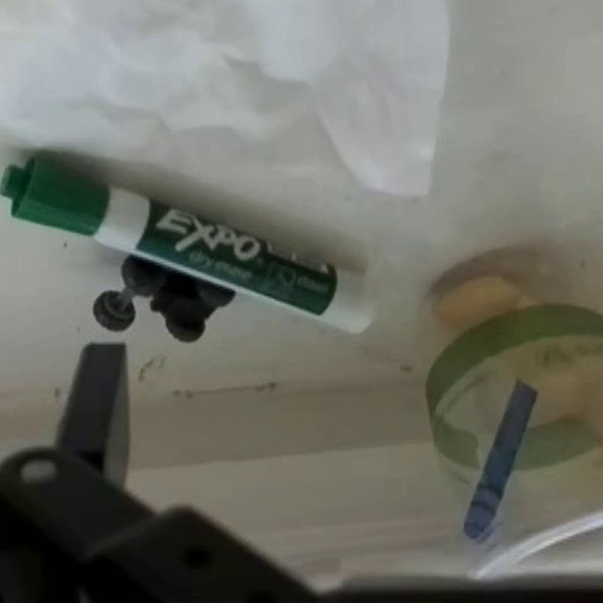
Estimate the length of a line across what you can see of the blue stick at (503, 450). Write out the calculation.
Physical span ≈ 4.5 cm
Opposite edges: (473, 540), (526, 385)
Span in pixels = √((526 - 473)² + (540 - 385)²) = 164 px
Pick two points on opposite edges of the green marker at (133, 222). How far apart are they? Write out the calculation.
Physical span ≈ 12.0 cm
Opposite edges: (3, 178), (374, 306)
Span in pixels = √((374 - 3)² + (306 - 178)²) = 392 px
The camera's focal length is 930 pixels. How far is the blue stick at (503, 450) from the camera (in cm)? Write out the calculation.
Depth = focal length × physical span / span in pixels = 930 × 4.5 / 164 = 25.5 cm
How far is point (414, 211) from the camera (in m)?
0.28
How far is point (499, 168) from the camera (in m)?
0.27
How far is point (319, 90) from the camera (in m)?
0.25
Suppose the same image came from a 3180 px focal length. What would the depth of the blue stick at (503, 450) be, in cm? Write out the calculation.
Depth = focal length × physical span / span in pixels = 3180 × 4.5 / 164 = 87.3 cm
